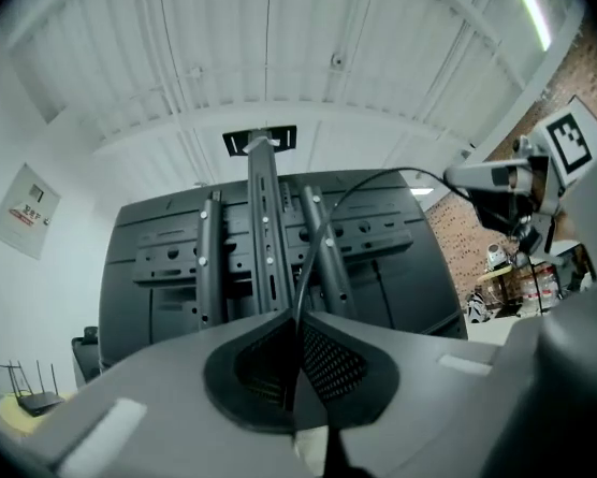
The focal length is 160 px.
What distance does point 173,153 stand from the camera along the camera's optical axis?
4.561 ft

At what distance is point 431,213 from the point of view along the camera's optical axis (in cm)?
306.7

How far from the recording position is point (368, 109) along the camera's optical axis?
1.39 m

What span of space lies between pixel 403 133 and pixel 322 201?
2382mm

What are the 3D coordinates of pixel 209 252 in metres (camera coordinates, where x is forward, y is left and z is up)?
(0.256, 0.152, -0.025)

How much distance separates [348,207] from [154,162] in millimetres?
2247

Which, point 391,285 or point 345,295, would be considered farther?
point 391,285

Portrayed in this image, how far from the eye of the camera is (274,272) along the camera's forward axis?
292 mm

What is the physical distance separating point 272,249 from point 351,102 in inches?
72.64

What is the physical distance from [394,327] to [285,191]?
0.45 metres

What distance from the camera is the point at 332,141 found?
1.76 m

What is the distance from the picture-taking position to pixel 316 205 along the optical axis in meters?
0.30

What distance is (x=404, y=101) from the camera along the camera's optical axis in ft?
4.26

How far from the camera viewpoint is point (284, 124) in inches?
57.13

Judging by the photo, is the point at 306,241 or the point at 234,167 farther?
the point at 234,167

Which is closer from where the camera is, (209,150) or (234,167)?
(209,150)

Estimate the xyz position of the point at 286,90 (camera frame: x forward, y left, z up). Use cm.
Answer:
(113.5, 10.0, 133.8)
